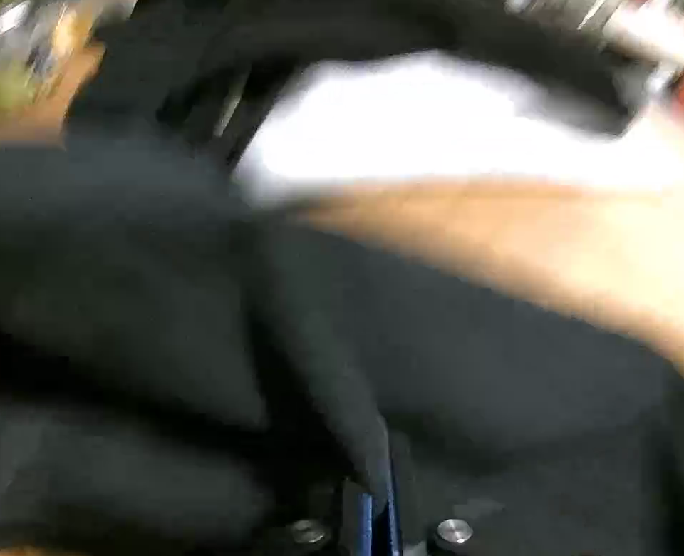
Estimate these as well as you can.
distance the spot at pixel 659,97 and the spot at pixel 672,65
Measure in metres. Approximately 0.22 metres.
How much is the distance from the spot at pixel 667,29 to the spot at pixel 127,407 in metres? Approximately 2.43 metres.
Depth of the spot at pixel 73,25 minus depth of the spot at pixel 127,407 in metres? Approximately 0.28 metres.
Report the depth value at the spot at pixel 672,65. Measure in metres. Approximately 1.52 metres.
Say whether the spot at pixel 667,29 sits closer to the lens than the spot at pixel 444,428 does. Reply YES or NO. NO.
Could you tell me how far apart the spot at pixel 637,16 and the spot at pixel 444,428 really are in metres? Approximately 2.37 metres.
